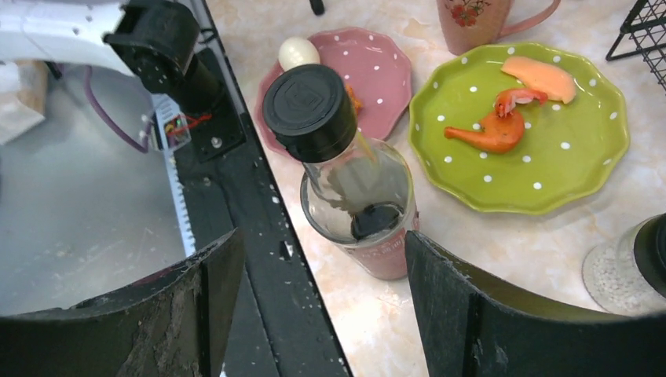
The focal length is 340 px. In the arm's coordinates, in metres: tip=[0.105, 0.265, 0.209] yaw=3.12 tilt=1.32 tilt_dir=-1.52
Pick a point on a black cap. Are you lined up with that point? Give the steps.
Black cap: pixel (309, 109)
Spot straight below the gripper: (382, 298)
Gap right in the image ~ 0.009 m, ignoring height (the point only appears left of the landing spot because of the viewpoint)
Gap up in the image ~ 0.029 m
Image right, in the arm's axes = (cos(yaw), sin(yaw)) = (cos(3.12), sin(3.12)) = (-1.000, 0.022)
Image up, in the arm's axes = (-sin(yaw), cos(yaw)) = (-0.022, -1.000)
Move = gap right * image right + gap up * image up = 0.009 * (-1.000, 0.022) + 0.029 * (-0.022, -1.000) = (-0.010, -0.029) m
Goal = tip + move = (0.105, 0.265) + (-0.010, -0.029) = (0.095, 0.236) m
Distance to move = sqrt((-0.010)**2 + (-0.029)**2) = 0.031 m
Lined up (within 0.02 m)? 0.031 >= 0.02, so no
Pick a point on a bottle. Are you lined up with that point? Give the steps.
Bottle: pixel (356, 186)
Spot straight below the gripper: (382, 298)
Gap right in the image ~ 0.015 m, ignoring height (the point only appears left of the landing spot because of the viewpoint)
Gap up in the image ~ 0.023 m
Image right, in the arm's axes = (cos(yaw), sin(yaw)) = (cos(3.12), sin(3.12)) = (-1.000, 0.022)
Image up, in the arm's axes = (-sin(yaw), cos(yaw)) = (-0.022, -1.000)
Move = gap right * image right + gap up * image up = 0.015 * (-1.000, 0.022) + 0.023 * (-0.022, -1.000) = (-0.016, -0.023) m
Goal = tip + move = (0.105, 0.265) + (-0.016, -0.023) = (0.089, 0.242) m
Distance to move = sqrt((-0.016)**2 + (-0.023)**2) = 0.028 m
Lined up (within 0.02 m)? 0.028 >= 0.02, so no
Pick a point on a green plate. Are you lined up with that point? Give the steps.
Green plate: pixel (554, 170)
Spot straight below the gripper: (382, 298)
Gap right in the image ~ 0.170 m
Gap up in the image ~ 0.108 m
Image right, in the arm's axes = (cos(yaw), sin(yaw)) = (cos(3.12), sin(3.12)) = (-1.000, 0.022)
Image up, in the arm's axes = (-sin(yaw), cos(yaw)) = (-0.022, -1.000)
Move = gap right * image right + gap up * image up = 0.170 * (-1.000, 0.022) + 0.108 * (-0.022, -1.000) = (-0.172, -0.104) m
Goal = tip + move = (0.105, 0.265) + (-0.172, -0.104) = (-0.067, 0.161) m
Distance to move = sqrt((-0.172)**2 + (-0.104)**2) = 0.201 m
Lined up (within 0.02 m)? 0.201 >= 0.02, so no
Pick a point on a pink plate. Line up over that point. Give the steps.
Pink plate: pixel (364, 55)
Spot straight below the gripper: (382, 298)
Gap right in the image ~ -0.003 m
Gap up in the image ~ 0.293 m
Image right, in the arm's axes = (cos(yaw), sin(yaw)) = (cos(3.12), sin(3.12)) = (-1.000, 0.022)
Image up, in the arm's axes = (-sin(yaw), cos(yaw)) = (-0.022, -1.000)
Move = gap right * image right + gap up * image up = -0.003 * (-1.000, 0.022) + 0.293 * (-0.022, -1.000) = (-0.003, -0.293) m
Goal = tip + move = (0.105, 0.265) + (-0.003, -0.293) = (0.102, -0.028) m
Distance to move = sqrt((-0.003)**2 + (-0.293)**2) = 0.293 m
Lined up already (within 0.02 m)? 0.293 >= 0.02, so no
